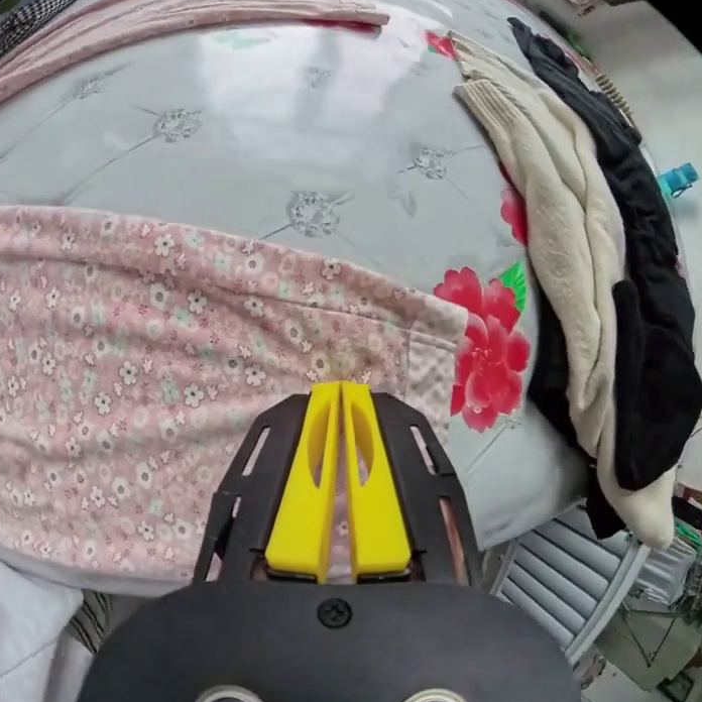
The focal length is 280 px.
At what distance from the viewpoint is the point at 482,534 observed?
0.197 m

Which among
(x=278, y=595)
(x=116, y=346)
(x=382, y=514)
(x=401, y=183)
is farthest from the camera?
(x=401, y=183)

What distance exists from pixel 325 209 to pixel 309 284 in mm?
47

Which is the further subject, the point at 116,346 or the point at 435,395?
the point at 435,395

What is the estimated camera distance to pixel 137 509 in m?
0.110

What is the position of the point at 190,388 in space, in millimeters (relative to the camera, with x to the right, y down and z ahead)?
(-81, 17, 126)

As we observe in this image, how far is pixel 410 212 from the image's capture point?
0.567ft

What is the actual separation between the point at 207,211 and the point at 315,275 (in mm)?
69

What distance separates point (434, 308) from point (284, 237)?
9.6 cm

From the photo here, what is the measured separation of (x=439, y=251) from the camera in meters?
0.179

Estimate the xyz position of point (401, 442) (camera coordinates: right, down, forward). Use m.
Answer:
(0.016, 0.028, 0.085)

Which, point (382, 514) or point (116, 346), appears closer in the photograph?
point (382, 514)

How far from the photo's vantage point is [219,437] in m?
0.129

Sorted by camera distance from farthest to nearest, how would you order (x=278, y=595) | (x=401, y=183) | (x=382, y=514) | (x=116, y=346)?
(x=401, y=183), (x=116, y=346), (x=382, y=514), (x=278, y=595)

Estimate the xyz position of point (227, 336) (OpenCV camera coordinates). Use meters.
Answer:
(-0.062, -0.009, 0.134)

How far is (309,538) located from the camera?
2.22 inches

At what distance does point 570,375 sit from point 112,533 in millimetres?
335

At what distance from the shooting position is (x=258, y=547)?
0.173 feet

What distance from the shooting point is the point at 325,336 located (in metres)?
0.151

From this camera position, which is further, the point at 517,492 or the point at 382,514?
the point at 517,492

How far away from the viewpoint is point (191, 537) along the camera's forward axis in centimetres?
11.8

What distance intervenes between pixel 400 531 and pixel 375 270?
13.7 centimetres

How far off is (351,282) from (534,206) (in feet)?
0.579
